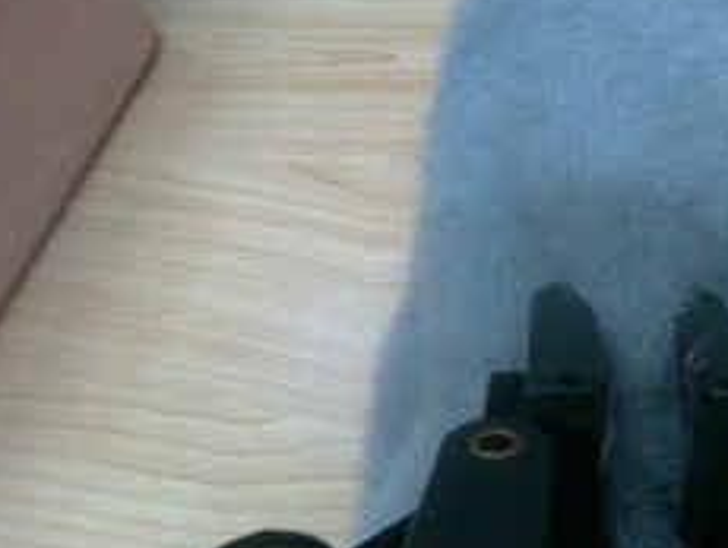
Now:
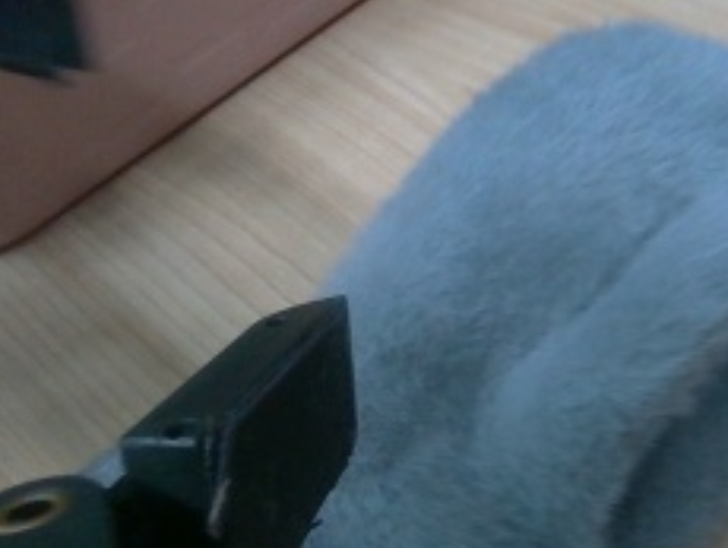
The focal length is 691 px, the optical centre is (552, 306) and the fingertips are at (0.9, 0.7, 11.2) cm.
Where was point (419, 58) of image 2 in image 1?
[218, 153]
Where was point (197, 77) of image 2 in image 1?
out of view
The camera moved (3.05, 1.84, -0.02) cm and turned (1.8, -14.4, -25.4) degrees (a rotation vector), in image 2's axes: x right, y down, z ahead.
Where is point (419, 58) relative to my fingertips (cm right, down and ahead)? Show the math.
Same point in image 1: (218, 153)
Lens distortion: small
Corrected for the turn = (218, 153) rotated by (-1.8, 14.4, 25.4) degrees = (492, 103)
Disparity in x = 492 - 419 = 73 px
Pixels from centre = 492 - 552 = -60 px
Depth = (focal length * move right - pixels from centre * move ahead) / disparity = (691 * 3.05 - (-60) * (-0.02)) / 73 = (2107.55 - 1.2) / 73 = 2106.35 / 73 = 28.9 cm
Right of the camera = (x - centre x) * depth / focal length = (419 - 552) * 28.9 / 691 = -5.6 cm
Down from the camera = (y - centre y) * depth / focal length = (58 - 306) * 28.9 / 691 = -10.4 cm
Offset = (right, down, depth) - fingertips = (-5.6, -10.4, 28.9) - (0.9, 0.7, 11.2) = (-6.5, -11.1, 17.7) cm
Would the fingertips close on that exact spot? no
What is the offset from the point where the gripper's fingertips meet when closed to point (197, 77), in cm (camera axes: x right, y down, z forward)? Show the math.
Same point in image 1: out of view, so can't triangulate
Depth ~ 26.8 cm
Right of the camera ~ -13.9 cm
Down from the camera ~ -9.0 cm
Offset = (right, down, depth) - fingertips = (-13.9, -9.0, 26.8) - (0.9, 0.7, 11.2) = (-14.8, -9.7, 15.6) cm
Would the fingertips close on that exact spot? no
